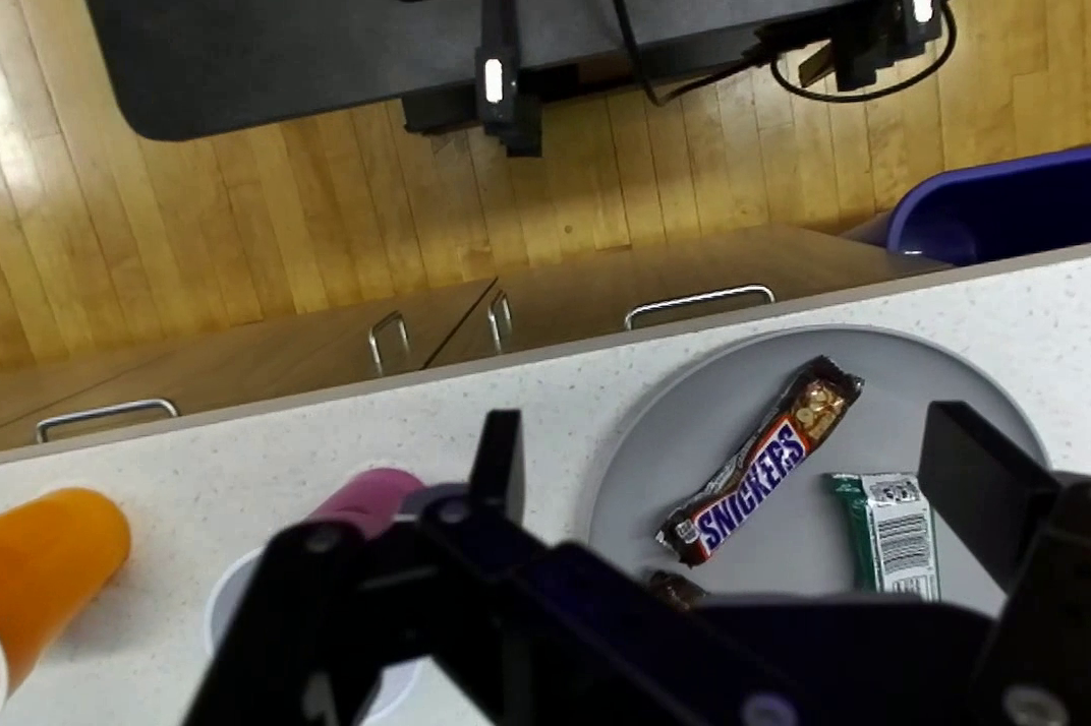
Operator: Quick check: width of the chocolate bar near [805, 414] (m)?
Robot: That'd be about 0.027 m.
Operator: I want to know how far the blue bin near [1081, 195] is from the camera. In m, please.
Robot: It's 0.899 m away.
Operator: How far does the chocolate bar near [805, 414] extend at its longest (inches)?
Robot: Looks like 5.2 in.
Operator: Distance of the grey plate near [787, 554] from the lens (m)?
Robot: 0.427 m from the camera.
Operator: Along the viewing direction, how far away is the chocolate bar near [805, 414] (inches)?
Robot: Roughly 15.1 in from the viewpoint.
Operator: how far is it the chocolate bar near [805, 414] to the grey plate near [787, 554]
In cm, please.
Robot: Just about 9.5 cm.
